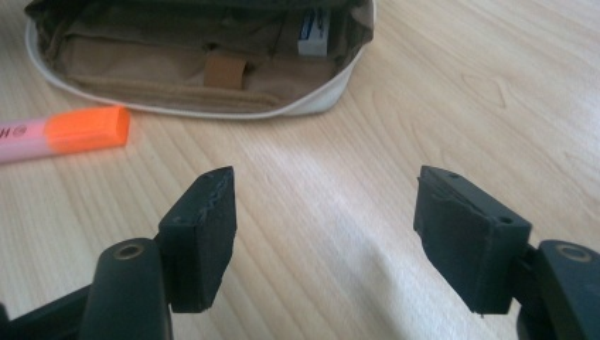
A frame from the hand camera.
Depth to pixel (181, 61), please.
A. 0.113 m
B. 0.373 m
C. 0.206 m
C
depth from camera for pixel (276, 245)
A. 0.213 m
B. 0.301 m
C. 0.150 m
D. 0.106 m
C
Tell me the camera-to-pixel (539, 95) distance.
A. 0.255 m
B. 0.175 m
B
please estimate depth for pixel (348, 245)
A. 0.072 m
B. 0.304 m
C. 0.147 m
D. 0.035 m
C
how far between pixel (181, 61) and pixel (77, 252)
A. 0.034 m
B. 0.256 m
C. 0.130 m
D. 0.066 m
C
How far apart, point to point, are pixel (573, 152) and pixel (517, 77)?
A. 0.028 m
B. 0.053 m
B
